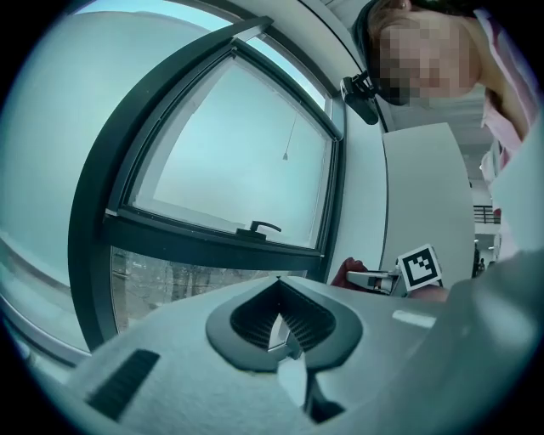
Between the cloth @ x=348, y=273 and the spot at pixel x=242, y=301, how far is it? Use inches. Tell me briefly.
=> roughly 10.9 in
Which sits in front relative to the camera, the spot at pixel x=181, y=196 or the spot at pixel x=284, y=109? Answer in a sentence.
=> That would be the spot at pixel x=181, y=196.
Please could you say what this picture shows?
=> It shows a fisheye view from a gripper camera of a dark-framed window, with a person whose face is blurred out leaning in at the right.
Is it the case that the cloth @ x=348, y=273 lies farther from the camera than the spot at pixel x=336, y=175?
=> No.
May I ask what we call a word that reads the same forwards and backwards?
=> A palindrome.
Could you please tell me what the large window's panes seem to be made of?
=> Glass, it appears.
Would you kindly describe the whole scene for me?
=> This is a wide, fisheye view of an indoor space beside a large dark-framed window with a handle. A person with a pixelated face leans in at the upper right, and a square black-and-white marker is visible near their hand. A dark, pointed gripper-like part sits at the bottom centre over a pale surface.
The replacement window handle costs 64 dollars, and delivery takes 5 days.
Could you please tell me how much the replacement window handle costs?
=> The replacement window handle costs 64 dollars.
Could you estimate how far the spot at pixel x=212, y=209 is from the camera? Use inches. Answer in a sentence.
=> Its depth is about 15.5 in.
